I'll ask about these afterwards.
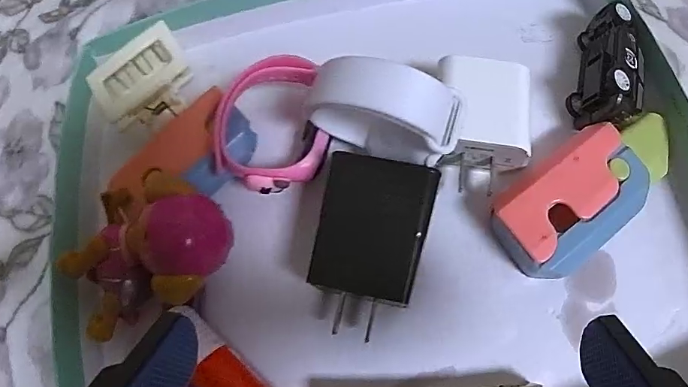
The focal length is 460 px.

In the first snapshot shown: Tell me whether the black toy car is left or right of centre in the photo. Right
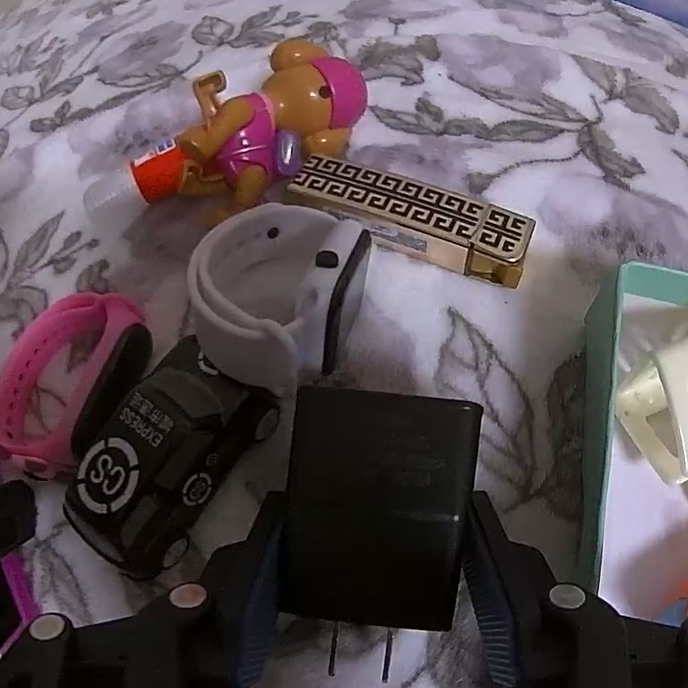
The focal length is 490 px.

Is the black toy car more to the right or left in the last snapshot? Left
